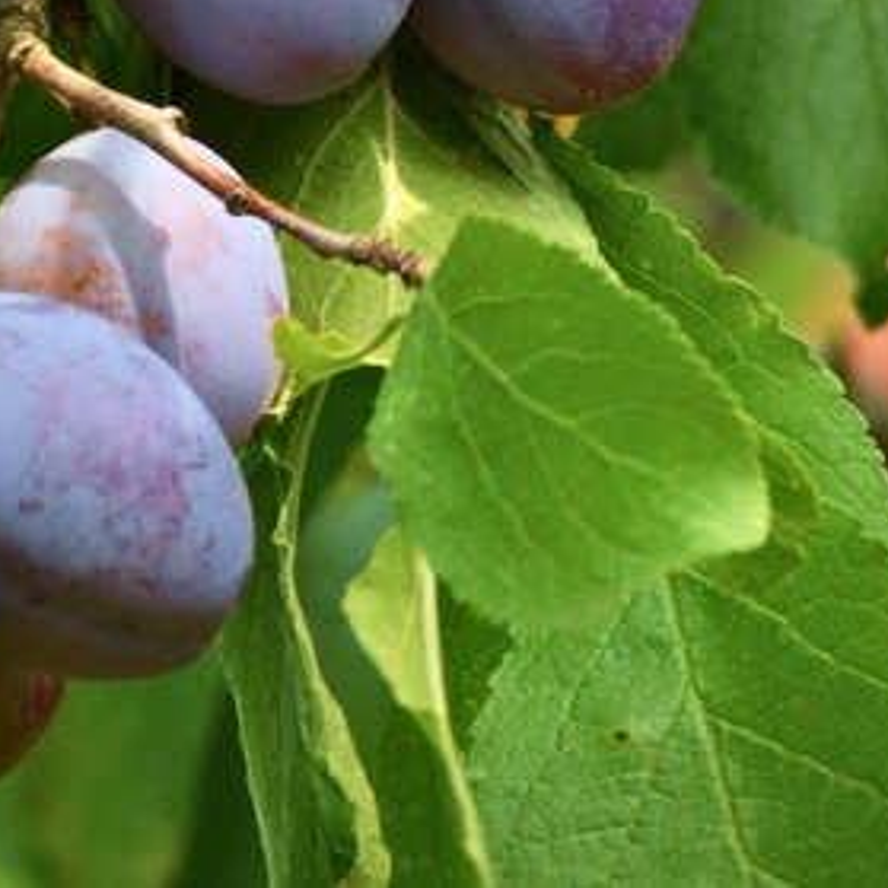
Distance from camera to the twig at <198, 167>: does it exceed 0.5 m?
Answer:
Nope
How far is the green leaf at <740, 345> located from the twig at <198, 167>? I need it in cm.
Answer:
8.4 cm
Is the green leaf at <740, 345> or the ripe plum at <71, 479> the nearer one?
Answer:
The ripe plum
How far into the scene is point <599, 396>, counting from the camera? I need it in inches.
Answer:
12.8 in
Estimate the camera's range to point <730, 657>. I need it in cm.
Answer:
38.8 cm
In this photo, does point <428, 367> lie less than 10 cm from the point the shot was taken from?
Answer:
Nope
